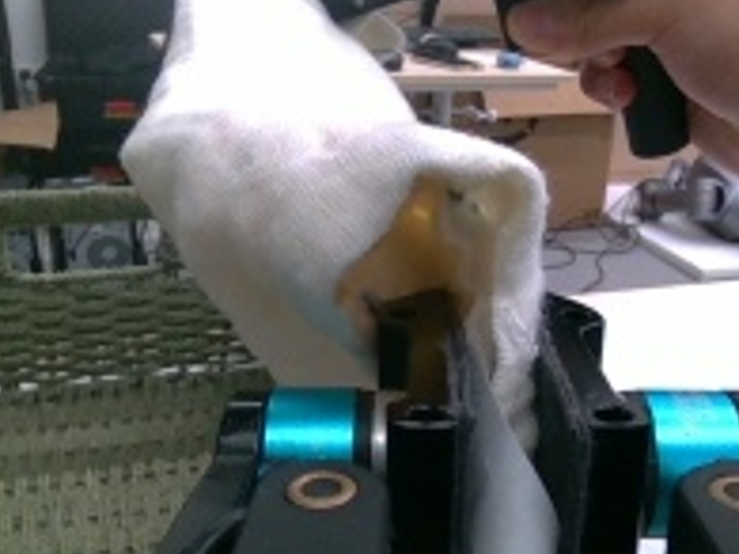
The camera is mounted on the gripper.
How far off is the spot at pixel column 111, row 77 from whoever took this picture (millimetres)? about 2706 mm
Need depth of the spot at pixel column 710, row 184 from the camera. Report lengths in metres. about 2.623 m
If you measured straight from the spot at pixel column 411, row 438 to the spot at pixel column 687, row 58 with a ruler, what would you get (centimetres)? about 22.5 cm
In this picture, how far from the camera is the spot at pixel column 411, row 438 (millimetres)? about 79 mm
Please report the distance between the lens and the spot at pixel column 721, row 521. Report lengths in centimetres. about 6.5 cm
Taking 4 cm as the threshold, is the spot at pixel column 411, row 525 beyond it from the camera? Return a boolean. true
